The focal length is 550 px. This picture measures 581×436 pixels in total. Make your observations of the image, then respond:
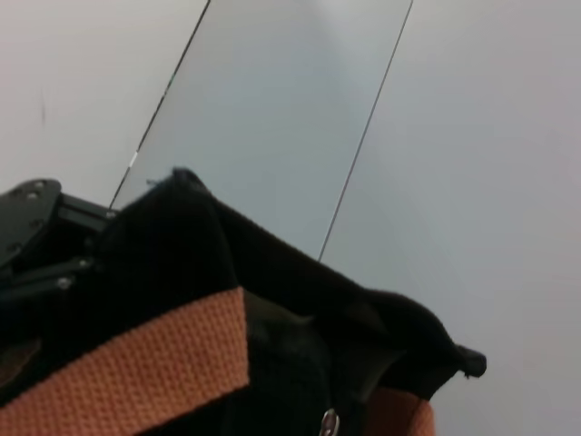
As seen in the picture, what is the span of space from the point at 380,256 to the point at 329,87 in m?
0.24

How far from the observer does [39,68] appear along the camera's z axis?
72.5 centimetres

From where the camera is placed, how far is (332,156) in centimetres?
67.6

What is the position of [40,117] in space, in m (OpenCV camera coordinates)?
(-0.341, -0.135, 0.739)

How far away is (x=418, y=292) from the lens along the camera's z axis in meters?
0.57

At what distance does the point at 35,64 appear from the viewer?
2.366 feet

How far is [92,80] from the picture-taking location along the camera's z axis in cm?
77.7

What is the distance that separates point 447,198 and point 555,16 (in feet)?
0.77

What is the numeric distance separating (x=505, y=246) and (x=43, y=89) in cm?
60.7

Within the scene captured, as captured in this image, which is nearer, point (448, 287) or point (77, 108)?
point (448, 287)

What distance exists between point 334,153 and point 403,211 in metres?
0.12

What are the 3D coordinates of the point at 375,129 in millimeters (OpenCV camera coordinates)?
(95, -108, 662)

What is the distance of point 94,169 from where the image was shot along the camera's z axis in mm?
809

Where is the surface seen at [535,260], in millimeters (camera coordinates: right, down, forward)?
(231, 40, 538)

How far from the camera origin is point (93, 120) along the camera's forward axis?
0.79 metres

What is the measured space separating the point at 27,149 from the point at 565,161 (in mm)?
652

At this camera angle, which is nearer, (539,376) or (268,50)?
(539,376)

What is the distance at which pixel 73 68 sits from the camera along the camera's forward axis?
0.76m

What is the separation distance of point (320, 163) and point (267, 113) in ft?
0.39

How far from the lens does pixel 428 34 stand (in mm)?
674

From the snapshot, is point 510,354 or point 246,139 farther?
point 246,139
